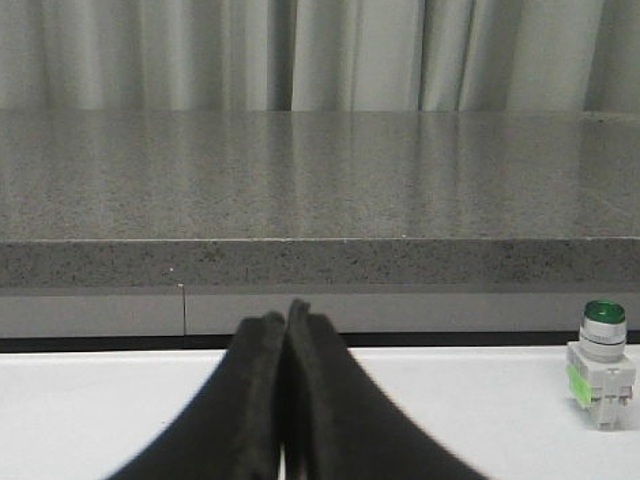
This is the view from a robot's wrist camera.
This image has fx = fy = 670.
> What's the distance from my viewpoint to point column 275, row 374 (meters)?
roughly 0.102 meters
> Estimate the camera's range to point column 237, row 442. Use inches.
roughly 3.1 inches
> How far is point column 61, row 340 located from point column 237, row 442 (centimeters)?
roughly 51.1 centimeters
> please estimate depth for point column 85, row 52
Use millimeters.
roughly 1015 millimeters
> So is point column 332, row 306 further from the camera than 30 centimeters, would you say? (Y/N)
Y
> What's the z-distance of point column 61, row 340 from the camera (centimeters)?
roughly 54.3 centimeters
